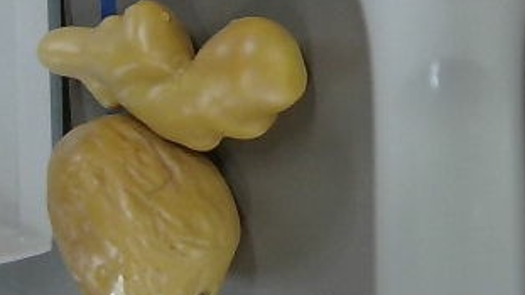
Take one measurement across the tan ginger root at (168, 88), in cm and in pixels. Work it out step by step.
Real size ≈ 4.4 cm
Endpoints: (161, 135), (178, 24)
Apparent size = sqrt((178 - 161)^2 + (135 - 24)^2) = 112 px
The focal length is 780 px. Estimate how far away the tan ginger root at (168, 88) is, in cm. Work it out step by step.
Depth = focal length * real size / apparent size = 780 * 4.4 / 112 = 30.6 cm
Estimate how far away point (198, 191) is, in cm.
29.6
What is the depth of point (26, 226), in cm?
37.3
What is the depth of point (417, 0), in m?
0.133
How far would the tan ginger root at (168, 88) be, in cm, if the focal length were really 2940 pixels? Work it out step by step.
Depth = focal length * real size / apparent size = 2940 * 4.4 / 112 = 115.5 cm
